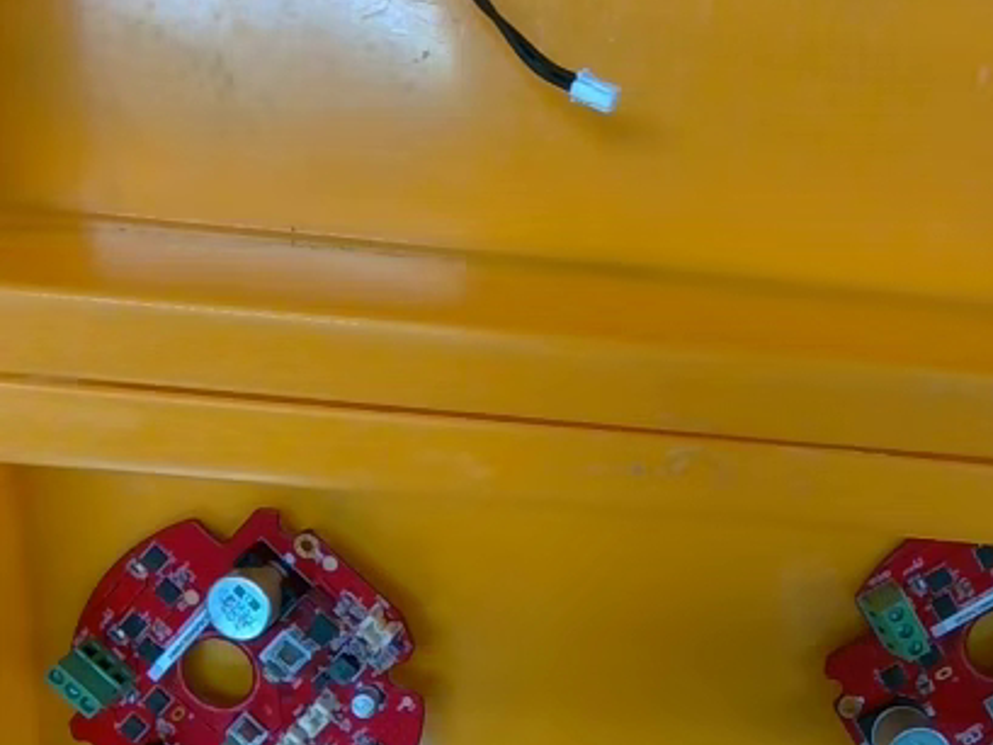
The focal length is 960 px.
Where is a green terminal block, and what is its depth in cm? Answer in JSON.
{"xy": [86, 675], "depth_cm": 23.2}
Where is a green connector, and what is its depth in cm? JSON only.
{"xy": [887, 612], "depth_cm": 24.1}
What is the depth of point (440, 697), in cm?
25.3
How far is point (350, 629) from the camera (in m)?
0.233
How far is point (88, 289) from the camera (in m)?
0.155
